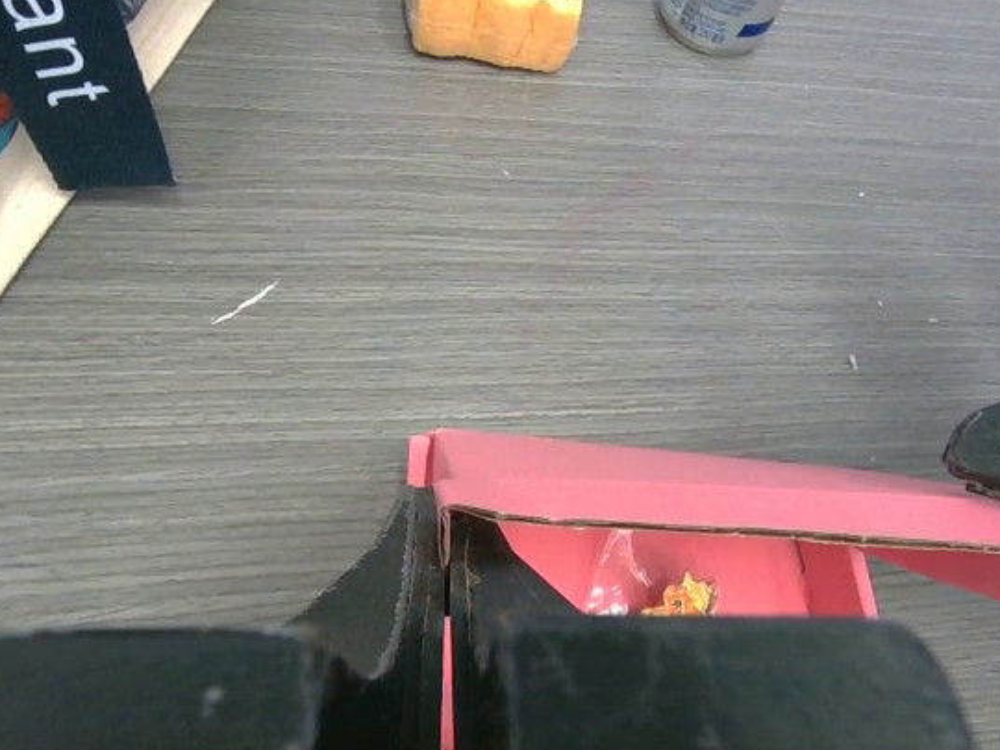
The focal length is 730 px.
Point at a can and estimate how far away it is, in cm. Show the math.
Location: (723, 15)
Opposite edges: (662, 16), (775, 16)
Span in pixels = 775 - 662 = 113 px
Real span ≈ 4.9 cm
Distance from the camera = focal length * real span / span in pixels = 730 * 4.9 / 113 = 31.7 cm
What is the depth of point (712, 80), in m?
0.33
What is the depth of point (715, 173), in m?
0.30
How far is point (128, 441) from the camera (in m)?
0.21
